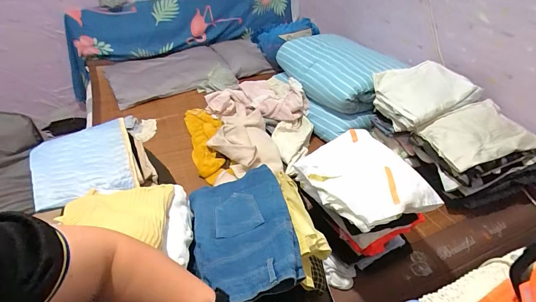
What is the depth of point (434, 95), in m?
1.093
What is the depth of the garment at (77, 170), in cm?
81.9
